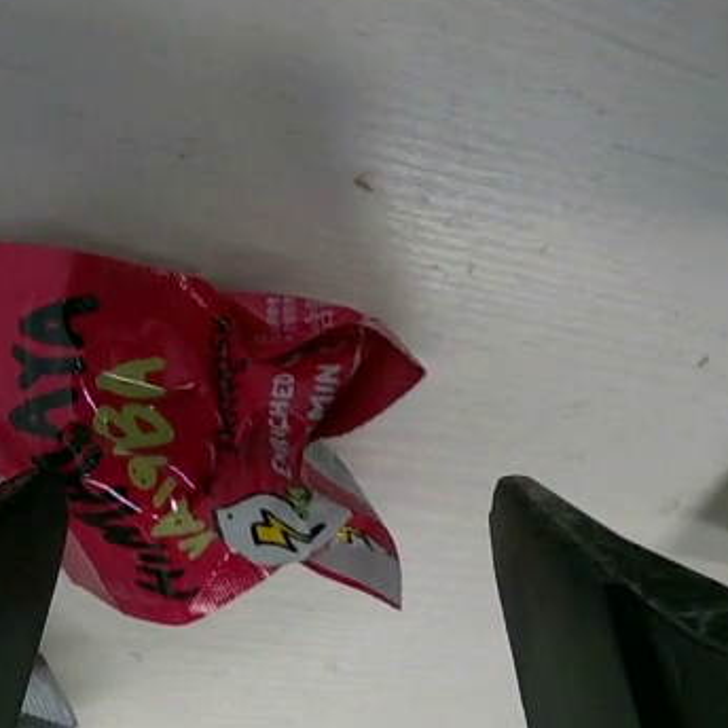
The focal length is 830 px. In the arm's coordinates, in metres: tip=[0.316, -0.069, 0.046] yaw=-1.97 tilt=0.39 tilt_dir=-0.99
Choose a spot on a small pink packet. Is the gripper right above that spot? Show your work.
Small pink packet: pixel (161, 434)
Spot straight below the gripper: (273, 492)
Offset right in the image ≈ -0.018 m
Offset up in the image ≈ 0.013 m
Image right, in the arm's axes = (cos(yaw), sin(yaw)) = (cos(-1.97), sin(-1.97)) = (-0.389, -0.921)
Image up, in the arm's axes = (-sin(yaw), cos(yaw)) = (0.921, -0.389)
Move = offset right × image right + offset up × image up = -0.018 × (-0.389, -0.921) + 0.013 × (0.921, -0.389) = (0.019, 0.012) m
Target = tip + move = (0.316, -0.069) + (0.019, 0.012) = (0.335, -0.057) m
Distance to move = √(0.019² + 0.012²) = 0.022 m
Lined up (within 0.02 m)? 0.022 ≥ 0.02, so no
